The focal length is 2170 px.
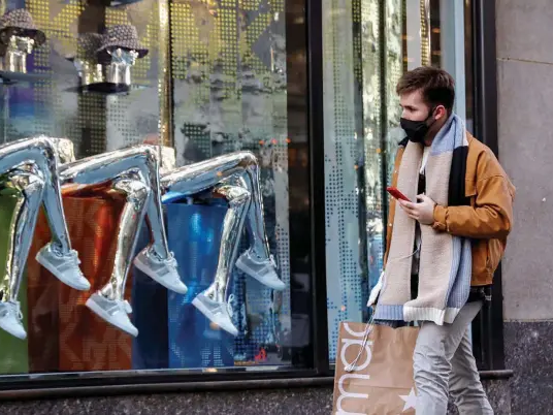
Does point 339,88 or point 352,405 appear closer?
point 352,405

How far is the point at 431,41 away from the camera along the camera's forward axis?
12520 millimetres

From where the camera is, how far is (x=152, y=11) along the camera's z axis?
11213mm

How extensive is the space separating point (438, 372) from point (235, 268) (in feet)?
9.99

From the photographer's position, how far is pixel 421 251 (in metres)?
8.80

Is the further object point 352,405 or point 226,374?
point 226,374

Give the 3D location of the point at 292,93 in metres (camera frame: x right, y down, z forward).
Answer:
(0.09, -0.62, 11.71)

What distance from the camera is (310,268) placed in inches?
460

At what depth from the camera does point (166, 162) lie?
36.4 ft

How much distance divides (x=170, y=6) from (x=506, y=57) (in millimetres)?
2361

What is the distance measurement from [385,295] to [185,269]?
2416mm

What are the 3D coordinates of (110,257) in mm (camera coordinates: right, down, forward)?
(-827, 250, 10821)

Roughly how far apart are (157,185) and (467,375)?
8.27ft

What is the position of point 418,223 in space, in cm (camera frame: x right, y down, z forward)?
(59, 7, 897)

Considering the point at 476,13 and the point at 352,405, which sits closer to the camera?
the point at 352,405

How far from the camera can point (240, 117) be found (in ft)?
38.0

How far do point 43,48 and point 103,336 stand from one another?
1.45m

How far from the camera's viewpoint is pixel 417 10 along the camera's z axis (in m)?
12.5

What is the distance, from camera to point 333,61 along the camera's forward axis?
39.5 feet

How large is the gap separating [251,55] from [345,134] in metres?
0.78

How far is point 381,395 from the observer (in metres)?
9.08
